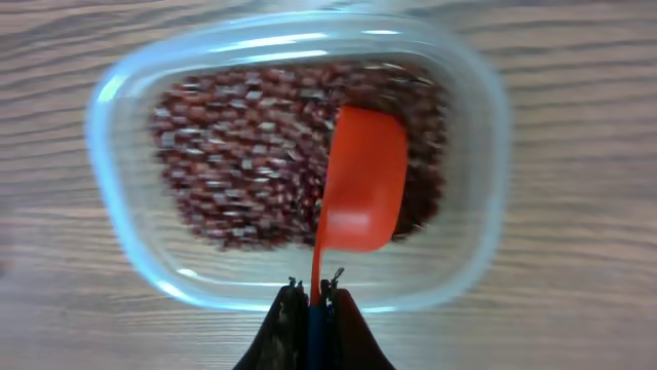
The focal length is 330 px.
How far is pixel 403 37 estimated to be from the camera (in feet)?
0.56

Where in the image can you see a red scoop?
[358,180]

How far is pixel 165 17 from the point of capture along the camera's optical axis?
0.590 ft

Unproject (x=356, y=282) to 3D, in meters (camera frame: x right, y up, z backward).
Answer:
(0.021, -0.067, -0.227)

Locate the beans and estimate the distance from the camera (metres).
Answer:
[236,154], 0.165 metres

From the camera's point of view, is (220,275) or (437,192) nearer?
(437,192)

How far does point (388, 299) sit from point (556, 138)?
5.62 inches

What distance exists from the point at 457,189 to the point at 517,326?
4.47 inches

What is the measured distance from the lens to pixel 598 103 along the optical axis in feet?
0.57

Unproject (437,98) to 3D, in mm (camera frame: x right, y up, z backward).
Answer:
(59, 45, -175)

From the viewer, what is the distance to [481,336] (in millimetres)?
234

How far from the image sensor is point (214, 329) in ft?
0.84

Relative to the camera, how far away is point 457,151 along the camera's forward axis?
0.19 m

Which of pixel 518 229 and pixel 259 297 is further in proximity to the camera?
pixel 259 297

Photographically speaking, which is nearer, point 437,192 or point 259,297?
point 437,192

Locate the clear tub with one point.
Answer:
(122, 206)

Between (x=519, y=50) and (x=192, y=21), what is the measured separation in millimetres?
173

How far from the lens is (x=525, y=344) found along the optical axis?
0.23 m

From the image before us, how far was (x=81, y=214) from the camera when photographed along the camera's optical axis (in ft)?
0.76

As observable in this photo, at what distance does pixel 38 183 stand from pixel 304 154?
7.71 inches
